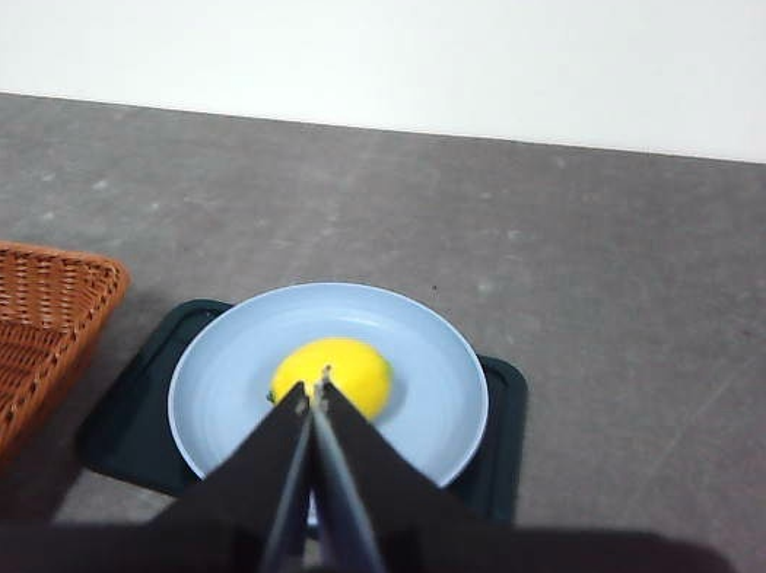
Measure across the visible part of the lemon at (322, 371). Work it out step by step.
Actual span ≈ 6.8 cm
Endpoints: (280, 364), (390, 384)
Span in the image = √((390 - 280)² + (384 - 364)²) = 112 px
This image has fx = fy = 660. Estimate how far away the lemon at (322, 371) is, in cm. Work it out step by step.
Distance from the camera = focal length × actual span / span in the image = 660 × 6.8 / 112 = 40.1 cm
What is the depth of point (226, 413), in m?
0.42
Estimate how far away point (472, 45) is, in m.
0.71
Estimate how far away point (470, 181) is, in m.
0.68
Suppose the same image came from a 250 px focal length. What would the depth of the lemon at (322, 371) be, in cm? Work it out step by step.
Distance from the camera = focal length × actual span / span in the image = 250 × 6.8 / 112 = 15.2 cm
